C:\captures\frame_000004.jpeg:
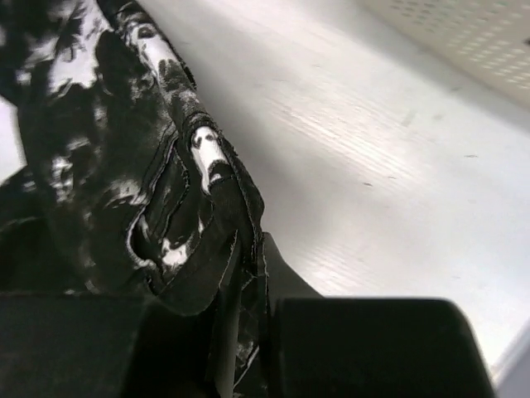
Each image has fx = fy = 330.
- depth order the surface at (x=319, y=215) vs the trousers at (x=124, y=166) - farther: The surface at (x=319, y=215)
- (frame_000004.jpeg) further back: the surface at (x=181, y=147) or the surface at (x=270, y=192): The surface at (x=270, y=192)
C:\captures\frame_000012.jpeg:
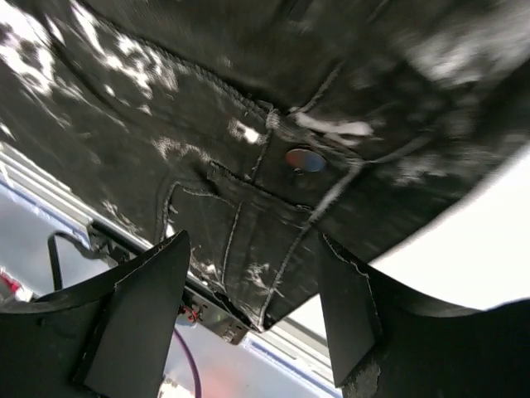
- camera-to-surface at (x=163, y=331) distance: 11.5cm
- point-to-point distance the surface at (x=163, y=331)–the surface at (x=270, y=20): 11.4cm
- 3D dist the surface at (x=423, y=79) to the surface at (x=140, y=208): 21.6cm
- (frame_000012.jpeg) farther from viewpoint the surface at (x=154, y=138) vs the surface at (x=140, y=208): The surface at (x=140, y=208)
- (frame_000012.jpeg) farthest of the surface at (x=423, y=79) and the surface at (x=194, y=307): The surface at (x=194, y=307)
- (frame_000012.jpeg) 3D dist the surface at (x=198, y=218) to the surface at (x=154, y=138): 6.5cm
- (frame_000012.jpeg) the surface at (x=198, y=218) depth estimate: 22.5cm
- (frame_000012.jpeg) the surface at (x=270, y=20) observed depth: 10.9cm
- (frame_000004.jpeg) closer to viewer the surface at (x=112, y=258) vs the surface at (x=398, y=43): The surface at (x=112, y=258)
